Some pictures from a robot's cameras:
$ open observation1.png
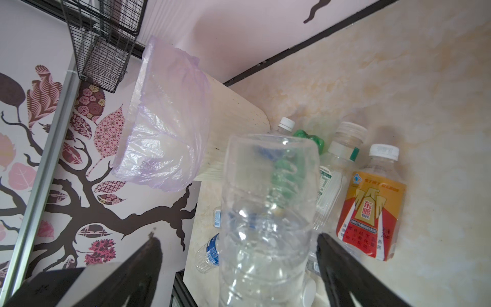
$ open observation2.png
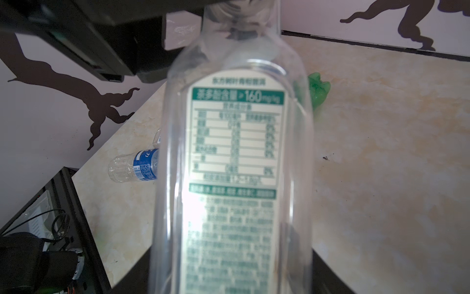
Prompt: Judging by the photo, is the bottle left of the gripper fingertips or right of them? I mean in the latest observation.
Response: left

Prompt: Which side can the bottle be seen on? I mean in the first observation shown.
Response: right

